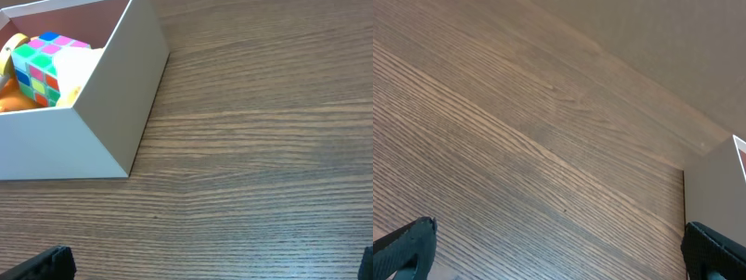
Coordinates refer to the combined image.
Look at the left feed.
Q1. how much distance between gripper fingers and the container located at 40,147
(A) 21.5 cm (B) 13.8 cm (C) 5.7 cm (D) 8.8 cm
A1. A

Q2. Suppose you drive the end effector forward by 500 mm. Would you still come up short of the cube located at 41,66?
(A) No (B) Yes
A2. A

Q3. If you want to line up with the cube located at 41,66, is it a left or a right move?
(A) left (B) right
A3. A

